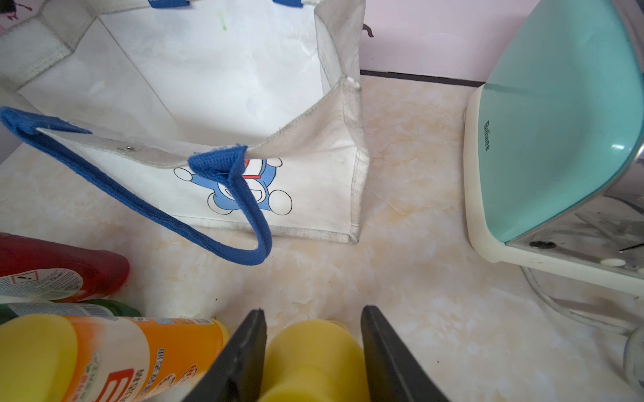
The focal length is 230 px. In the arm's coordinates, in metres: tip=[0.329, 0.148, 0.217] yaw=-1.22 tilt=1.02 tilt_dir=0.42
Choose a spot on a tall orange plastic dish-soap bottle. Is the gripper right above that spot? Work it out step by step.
Tall orange plastic dish-soap bottle: at (70, 359)
Going straight down, the gripper lands at: (316, 322)
Gap right in the picture ≈ -0.124 m
Gap up in the picture ≈ -0.014 m
Picture right, in the arm's axes = (cos(yaw), sin(yaw)) = (cos(-1.22), sin(-1.22)) = (0.344, -0.939)
Picture up, in the arm's axes = (-sin(yaw), cos(yaw)) = (0.939, 0.344)
Move = gap right × picture right + gap up × picture up = -0.124 × (0.344, -0.939) + (-0.014) × (0.939, 0.344) = (-0.056, 0.112) m
Goal = tip + move = (0.329, 0.148) + (-0.056, 0.112) = (0.273, 0.260) m
Length of the move = √((-0.056)² + 0.112²) = 0.125 m
Lined up (within 0.02 m)? 0.125 ≥ 0.02, so no
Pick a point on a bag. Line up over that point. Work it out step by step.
Bag: at (159, 84)
Going straight down, the gripper lands at: (316, 322)
Gap right in the picture ≈ -0.226 m
Gap up in the picture ≈ 0.276 m
Picture right, in the arm's axes = (cos(yaw), sin(yaw)) = (cos(-1.22), sin(-1.22)) = (0.344, -0.939)
Picture up, in the arm's axes = (-sin(yaw), cos(yaw)) = (0.939, 0.344)
Move = gap right × picture right + gap up × picture up = -0.226 × (0.344, -0.939) + 0.276 × (0.939, 0.344) = (0.181, 0.307) m
Goal = tip + move = (0.329, 0.148) + (0.181, 0.307) = (0.510, 0.455) m
Length of the move = √(0.181² + 0.307²) = 0.356 m
Lined up already (within 0.02 m)? 0.356 ≥ 0.02, so no
